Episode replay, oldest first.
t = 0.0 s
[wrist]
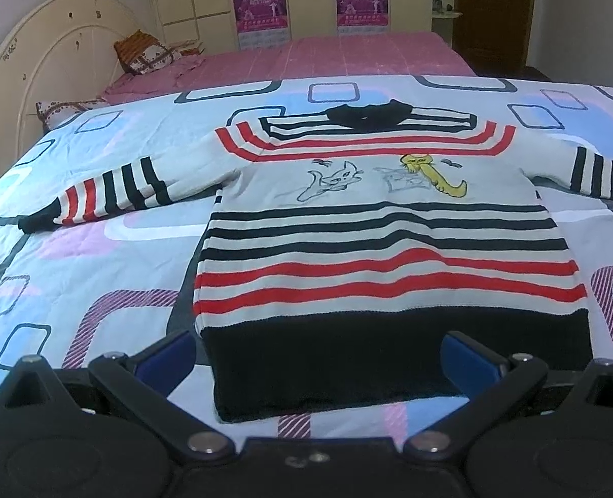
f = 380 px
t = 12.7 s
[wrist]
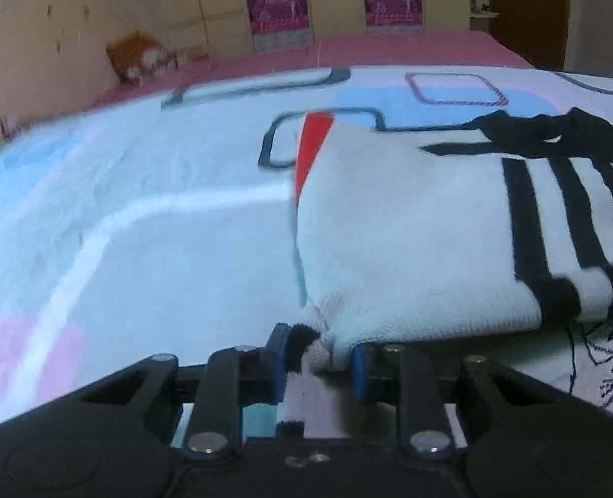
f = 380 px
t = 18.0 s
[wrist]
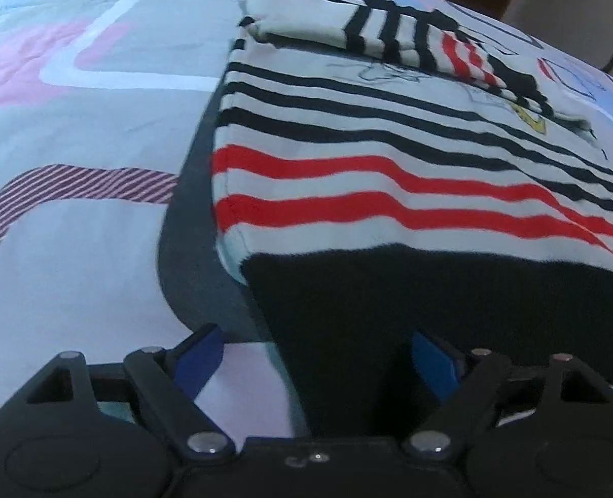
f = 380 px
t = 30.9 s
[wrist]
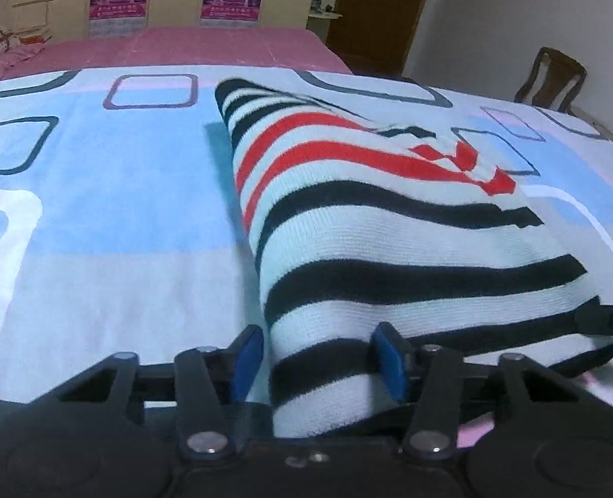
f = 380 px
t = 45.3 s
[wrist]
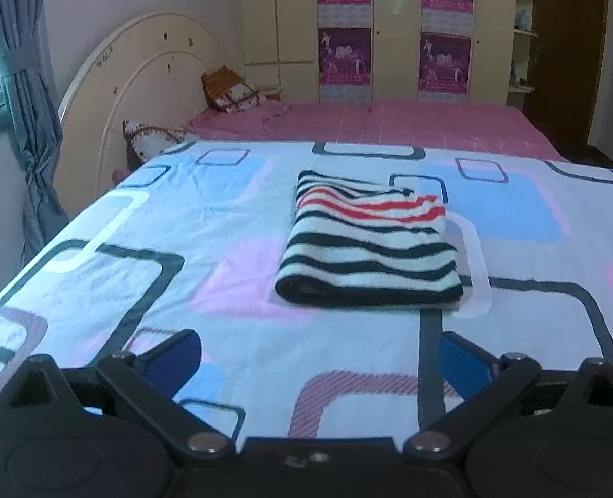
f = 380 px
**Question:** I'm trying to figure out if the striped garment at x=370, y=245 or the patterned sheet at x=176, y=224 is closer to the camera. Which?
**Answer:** the striped garment

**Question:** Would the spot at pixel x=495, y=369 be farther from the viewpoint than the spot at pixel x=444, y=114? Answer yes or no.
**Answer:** no

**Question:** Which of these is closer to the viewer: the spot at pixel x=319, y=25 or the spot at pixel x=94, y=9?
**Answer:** the spot at pixel x=94, y=9

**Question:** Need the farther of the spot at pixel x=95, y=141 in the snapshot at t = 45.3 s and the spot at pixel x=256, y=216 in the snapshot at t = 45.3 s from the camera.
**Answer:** the spot at pixel x=95, y=141 in the snapshot at t = 45.3 s

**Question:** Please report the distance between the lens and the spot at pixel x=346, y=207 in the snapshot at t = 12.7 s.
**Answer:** 7.9 inches

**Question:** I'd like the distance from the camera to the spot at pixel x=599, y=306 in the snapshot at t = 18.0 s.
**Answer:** 7.7 inches

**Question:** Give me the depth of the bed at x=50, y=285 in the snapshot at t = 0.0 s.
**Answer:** 15.8 inches

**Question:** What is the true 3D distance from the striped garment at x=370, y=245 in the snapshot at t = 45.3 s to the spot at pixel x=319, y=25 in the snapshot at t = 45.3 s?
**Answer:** 99.7 inches

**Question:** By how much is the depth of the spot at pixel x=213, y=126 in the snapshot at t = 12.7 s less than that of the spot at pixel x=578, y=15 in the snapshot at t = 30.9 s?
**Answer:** 45.0 inches

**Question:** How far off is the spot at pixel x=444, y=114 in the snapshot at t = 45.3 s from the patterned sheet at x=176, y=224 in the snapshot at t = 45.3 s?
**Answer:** 68.0 inches

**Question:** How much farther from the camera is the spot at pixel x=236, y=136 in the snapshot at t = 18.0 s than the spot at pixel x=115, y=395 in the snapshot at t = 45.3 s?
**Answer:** 5.3 inches

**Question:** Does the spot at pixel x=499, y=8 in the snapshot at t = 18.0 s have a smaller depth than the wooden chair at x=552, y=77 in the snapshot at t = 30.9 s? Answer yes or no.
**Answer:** no

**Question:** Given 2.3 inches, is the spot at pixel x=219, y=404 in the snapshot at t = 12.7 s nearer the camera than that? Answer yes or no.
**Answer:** no

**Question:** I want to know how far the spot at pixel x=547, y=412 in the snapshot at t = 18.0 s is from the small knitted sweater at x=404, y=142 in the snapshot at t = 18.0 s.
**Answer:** 8.5 inches

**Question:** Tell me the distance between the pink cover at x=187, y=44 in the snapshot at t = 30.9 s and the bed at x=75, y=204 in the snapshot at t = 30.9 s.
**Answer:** 55.9 inches

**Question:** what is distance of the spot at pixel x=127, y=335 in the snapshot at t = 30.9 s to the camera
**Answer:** 6.5 inches

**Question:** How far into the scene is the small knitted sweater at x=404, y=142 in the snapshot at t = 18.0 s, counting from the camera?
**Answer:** 9.8 inches

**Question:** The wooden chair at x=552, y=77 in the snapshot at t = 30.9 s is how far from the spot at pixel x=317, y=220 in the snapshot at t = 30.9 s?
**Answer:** 96.8 inches

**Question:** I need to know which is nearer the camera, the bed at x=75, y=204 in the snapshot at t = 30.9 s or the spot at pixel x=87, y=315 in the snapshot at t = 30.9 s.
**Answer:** the spot at pixel x=87, y=315 in the snapshot at t = 30.9 s

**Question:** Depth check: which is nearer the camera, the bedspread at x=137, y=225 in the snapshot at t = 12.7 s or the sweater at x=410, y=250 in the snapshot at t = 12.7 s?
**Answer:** the sweater

